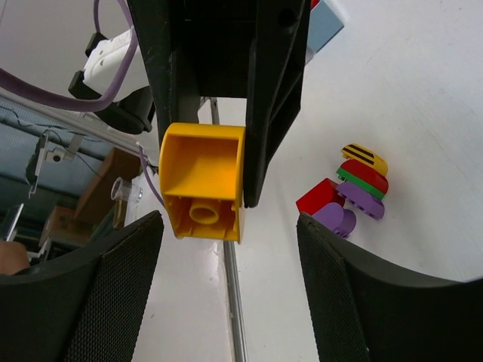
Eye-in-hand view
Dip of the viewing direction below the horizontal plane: 34°
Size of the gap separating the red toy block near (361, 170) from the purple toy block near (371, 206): 9mm
